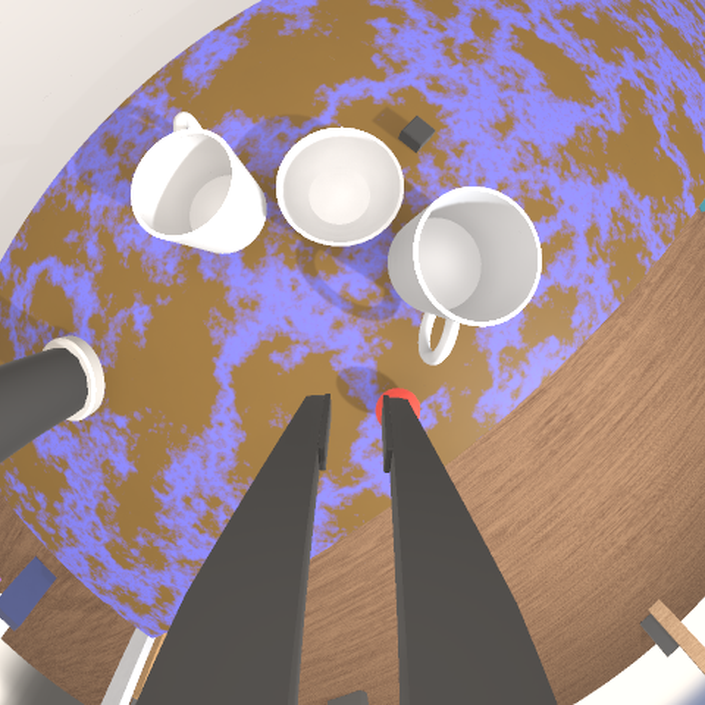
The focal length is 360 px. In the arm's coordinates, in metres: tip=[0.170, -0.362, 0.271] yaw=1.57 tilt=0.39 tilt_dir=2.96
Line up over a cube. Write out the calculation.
Cube: at (416, 134)
Where the gripper would land: (340, 326)
Error right in the picture ≈ 0.059 m
Error up in the picture ≈ 0.173 m
Picture right, in the arm's axes = (cos(yaw), sin(yaw)) = (cos(1.57), sin(1.57)) = (0.001, 1.000)
Picture up, in the arm's axes = (-sin(yaw), cos(yaw)) = (-1.000, 0.001)
Move = error right * picture right + error up * picture up = 0.059 * (0.001, 1.000) + 0.173 * (-1.000, 0.001) = (-0.173, 0.059) m
Goal = tip + move = (0.170, -0.362) + (-0.173, 0.059) = (-0.003, -0.303) m
Distance to move = sqrt((-0.173)^2 + 0.059^2) = 0.183 m
Already lined up (within 0.02 m)? 0.183 >= 0.02, so no
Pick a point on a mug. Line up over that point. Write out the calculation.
Mug: at (466, 263)
Where the gripper would land: (340, 326)
Error right in the picture ≈ 0.112 m
Error up in the picture ≈ 0.061 m
Picture right, in the arm's axes = (cos(yaw), sin(yaw)) = (cos(1.57), sin(1.57)) = (0.001, 1.000)
Picture up, in the arm's axes = (-sin(yaw), cos(yaw)) = (-1.000, 0.001)
Move = error right * picture right + error up * picture up = 0.112 * (0.001, 1.000) + 0.061 * (-1.000, 0.001) = (-0.061, 0.112) m
Goal = tip + move = (0.170, -0.362) + (-0.061, 0.112) = (0.109, -0.250) m
Distance to move = sqrt((-0.061)^2 + 0.112^2) = 0.128 m
Already lined up (within 0.02 m)? 0.128 >= 0.02, so no
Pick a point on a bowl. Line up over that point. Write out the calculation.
Bowl: at (340, 187)
Where the gripper would land: (340, 326)
Error right in the picture ≈ -0.005 m
Error up in the picture ≈ 0.124 m
Picture right, in the arm's axes = (cos(yaw), sin(yaw)) = (cos(1.57), sin(1.57)) = (0.001, 1.000)
Picture up, in the arm's axes = (-sin(yaw), cos(yaw)) = (-1.000, 0.001)
Move = error right * picture right + error up * picture up = -0.005 * (0.001, 1.000) + 0.124 * (-1.000, 0.001) = (-0.124, -0.005) m
Goal = tip + move = (0.170, -0.362) + (-0.124, -0.005) = (0.046, -0.367) m
Distance to move = sqrt((-0.124)^2 + (-0.005)^2) = 0.124 m
Already lined up (within 0.02 m)? 0.124 >= 0.02, so no
